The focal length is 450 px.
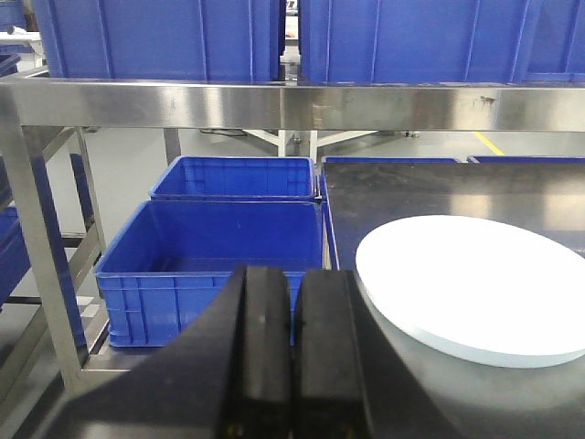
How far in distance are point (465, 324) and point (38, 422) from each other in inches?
48.10

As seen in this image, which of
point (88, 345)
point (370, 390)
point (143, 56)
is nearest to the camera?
point (370, 390)

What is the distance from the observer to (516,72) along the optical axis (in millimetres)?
651

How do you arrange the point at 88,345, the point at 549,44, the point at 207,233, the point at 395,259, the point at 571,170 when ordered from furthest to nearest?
1. the point at 207,233
2. the point at 88,345
3. the point at 549,44
4. the point at 571,170
5. the point at 395,259

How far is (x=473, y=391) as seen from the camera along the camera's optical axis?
0.268 meters

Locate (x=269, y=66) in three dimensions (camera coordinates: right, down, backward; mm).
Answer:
(-18, -191, -647)

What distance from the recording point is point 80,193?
4.873 feet

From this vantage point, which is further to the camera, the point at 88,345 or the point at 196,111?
the point at 88,345

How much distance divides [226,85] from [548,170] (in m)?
0.436

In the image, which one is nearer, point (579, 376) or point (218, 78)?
point (579, 376)

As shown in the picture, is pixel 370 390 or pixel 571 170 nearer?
pixel 370 390

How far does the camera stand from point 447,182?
1.837 feet

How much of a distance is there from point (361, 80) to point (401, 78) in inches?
2.29

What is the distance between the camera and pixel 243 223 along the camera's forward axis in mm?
1126

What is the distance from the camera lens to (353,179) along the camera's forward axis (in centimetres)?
57.6

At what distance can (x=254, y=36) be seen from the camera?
0.629 meters

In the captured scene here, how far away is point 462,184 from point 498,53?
22.3cm

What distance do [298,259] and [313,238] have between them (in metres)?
0.072

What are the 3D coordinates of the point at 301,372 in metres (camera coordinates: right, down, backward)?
(0.003, 0.029, -0.076)

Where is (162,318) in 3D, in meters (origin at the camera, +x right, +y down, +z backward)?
(-0.231, 0.230, -0.873)

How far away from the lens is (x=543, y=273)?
370 mm

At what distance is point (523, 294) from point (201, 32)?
1.675 ft

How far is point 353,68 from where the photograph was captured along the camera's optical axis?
655mm
